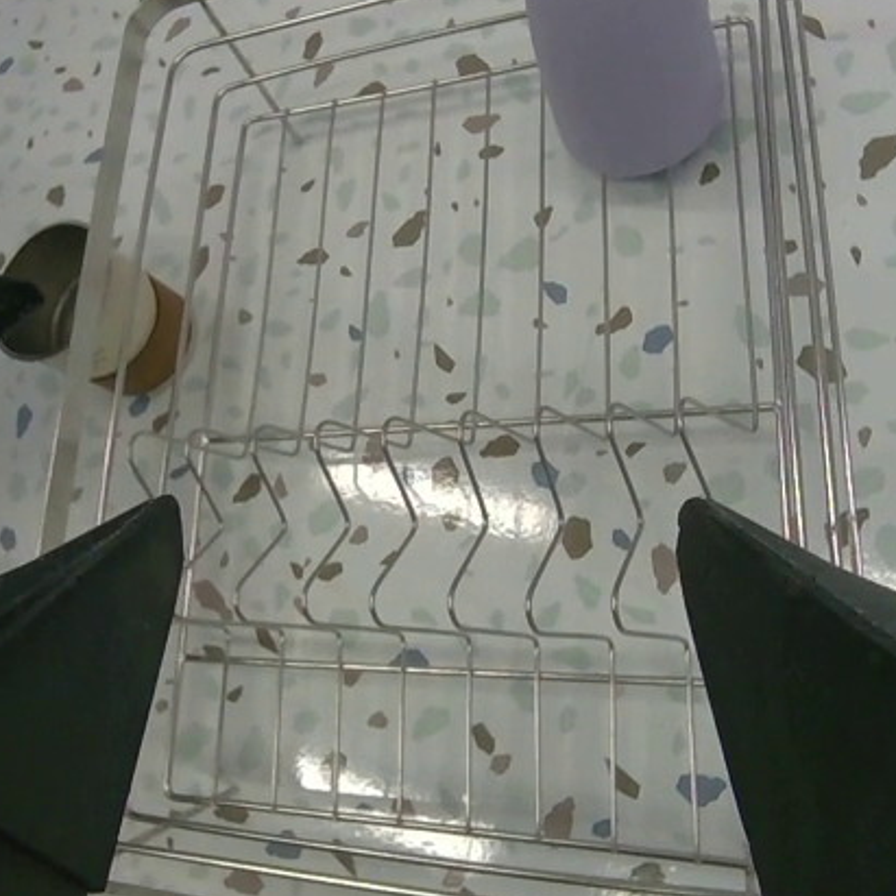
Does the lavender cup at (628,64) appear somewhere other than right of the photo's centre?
No.
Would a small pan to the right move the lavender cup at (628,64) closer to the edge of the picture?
No.
